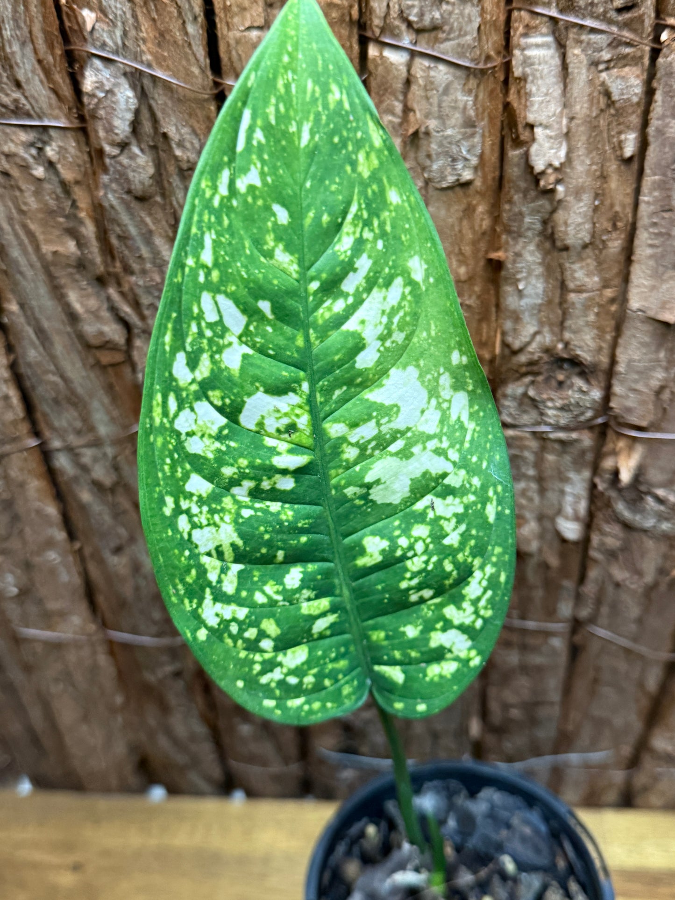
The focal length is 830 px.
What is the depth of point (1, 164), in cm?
26.4
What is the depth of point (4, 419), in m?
0.305
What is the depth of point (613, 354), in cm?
28.5
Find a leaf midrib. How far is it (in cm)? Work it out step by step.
Pixel: (323, 456)
Edges: (301, 12), (366, 677)
Size in the image = √((366 - 301)² + (677 - 12)²) = 668 px
True size ≈ 18.8 cm
Distance = focal length · true size / size in the image = 830 · 18.8 / 668 = 23.4 cm
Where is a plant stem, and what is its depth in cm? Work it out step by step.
Pixel: (402, 780)
Edges: (373, 698), (422, 850)
Size in the image = √((422 - 373)² + (850 - 698)²) = 160 px
True size ≈ 5.3 cm
Distance = focal length · true size / size in the image = 830 · 5.3 / 160 = 27.5 cm
